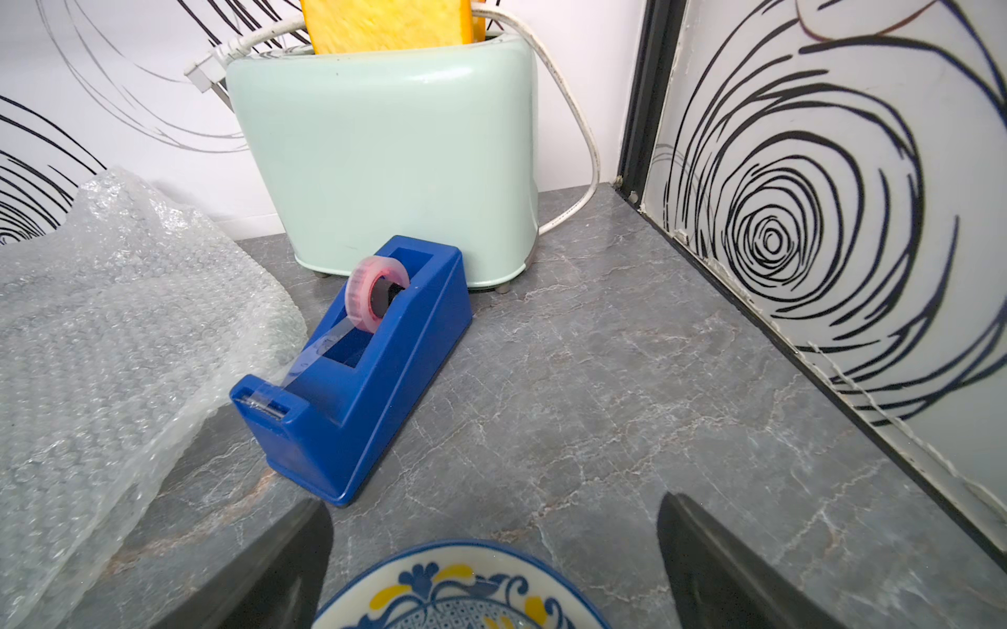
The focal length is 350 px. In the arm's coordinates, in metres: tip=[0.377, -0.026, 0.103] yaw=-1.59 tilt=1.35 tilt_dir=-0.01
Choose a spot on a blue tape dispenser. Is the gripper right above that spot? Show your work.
Blue tape dispenser: pixel (323, 422)
Going straight down, the gripper lands at: (505, 572)
Error right in the picture ≈ -0.086 m
Error up in the picture ≈ 0.057 m
Picture right, in the arm's axes = (cos(yaw), sin(yaw)) = (cos(-1.59), sin(-1.59)) = (-0.019, -1.000)
Picture up, in the arm's axes = (-sin(yaw), cos(yaw)) = (1.000, -0.019)
Move = error right × picture right + error up × picture up = -0.086 × (-0.019, -1.000) + 0.057 × (1.000, -0.019) = (0.059, 0.085) m
Goal = tip + move = (0.377, -0.026) + (0.059, 0.085) = (0.436, 0.059) m
Length of the move = √(0.059² + 0.085²) = 0.103 m
Lined up (within 0.02 m)? 0.103 ≥ 0.02, so no
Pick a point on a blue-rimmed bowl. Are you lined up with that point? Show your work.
Blue-rimmed bowl: pixel (463, 584)
Going straight down, the gripper lands at: (505, 572)
Error right in the picture ≈ -0.016 m
Error up in the picture ≈ -0.001 m
Picture right, in the arm's axes = (cos(yaw), sin(yaw)) = (cos(-1.59), sin(-1.59)) = (-0.019, -1.000)
Picture up, in the arm's axes = (-sin(yaw), cos(yaw)) = (1.000, -0.019)
Move = error right × picture right + error up × picture up = -0.016 × (-0.019, -1.000) + (-0.001) × (1.000, -0.019) = (-0.001, 0.016) m
Goal = tip + move = (0.377, -0.026) + (-0.001, 0.016) = (0.376, -0.010) m
Length of the move = √((-0.001)² + 0.016²) = 0.016 m
Lined up (within 0.02 m)? 0.016 < 0.02, so yes
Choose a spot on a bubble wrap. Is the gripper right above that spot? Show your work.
Bubble wrap: pixel (145, 313)
Going straight down, the gripper lands at: (505, 572)
Error right in the picture ≈ -0.333 m
Error up in the picture ≈ 0.209 m
Picture right, in the arm's axes = (cos(yaw), sin(yaw)) = (cos(-1.59), sin(-1.59)) = (-0.019, -1.000)
Picture up, in the arm's axes = (-sin(yaw), cos(yaw)) = (1.000, -0.019)
Move = error right × picture right + error up × picture up = -0.333 × (-0.019, -1.000) + 0.209 × (1.000, -0.019) = (0.215, 0.329) m
Goal = tip + move = (0.377, -0.026) + (0.215, 0.329) = (0.592, 0.303) m
Length of the move = √(0.215² + 0.329²) = 0.393 m
Lined up (within 0.02 m)? 0.393 ≥ 0.02, so no
